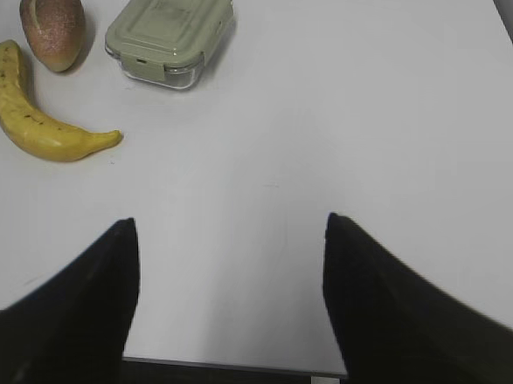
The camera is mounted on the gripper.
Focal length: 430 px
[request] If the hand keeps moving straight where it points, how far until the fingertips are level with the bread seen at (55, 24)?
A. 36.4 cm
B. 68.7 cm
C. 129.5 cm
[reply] A
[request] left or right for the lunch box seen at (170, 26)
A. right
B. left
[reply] B
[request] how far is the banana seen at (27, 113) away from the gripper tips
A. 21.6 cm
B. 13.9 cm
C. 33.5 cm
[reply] C
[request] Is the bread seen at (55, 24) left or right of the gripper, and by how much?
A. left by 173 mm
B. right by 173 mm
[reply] A
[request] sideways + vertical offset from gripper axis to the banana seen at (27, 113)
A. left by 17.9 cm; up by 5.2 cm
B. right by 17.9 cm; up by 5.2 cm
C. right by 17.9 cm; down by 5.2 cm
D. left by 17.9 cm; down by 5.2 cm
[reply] D
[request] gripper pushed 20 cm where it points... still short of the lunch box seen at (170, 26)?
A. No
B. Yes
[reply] B
